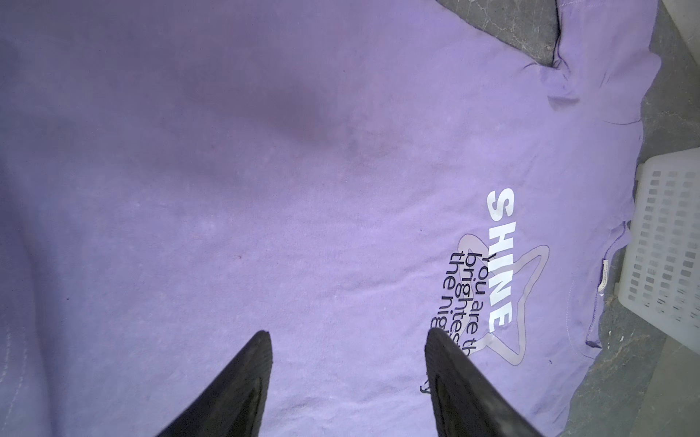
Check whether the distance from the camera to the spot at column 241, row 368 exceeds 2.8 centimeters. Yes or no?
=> Yes.
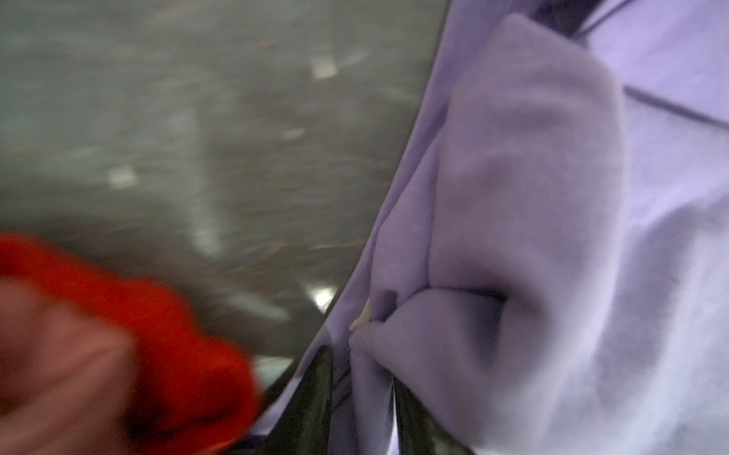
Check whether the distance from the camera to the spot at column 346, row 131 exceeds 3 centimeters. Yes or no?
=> Yes.
